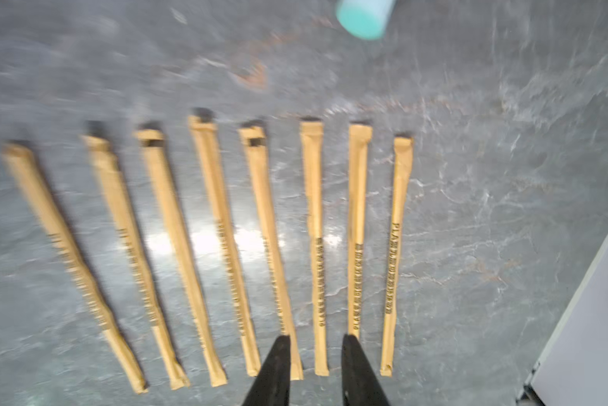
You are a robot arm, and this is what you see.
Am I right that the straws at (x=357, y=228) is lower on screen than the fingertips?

No

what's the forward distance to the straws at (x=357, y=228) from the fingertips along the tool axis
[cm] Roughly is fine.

Approx. 11 cm

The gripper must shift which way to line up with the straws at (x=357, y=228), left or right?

Right

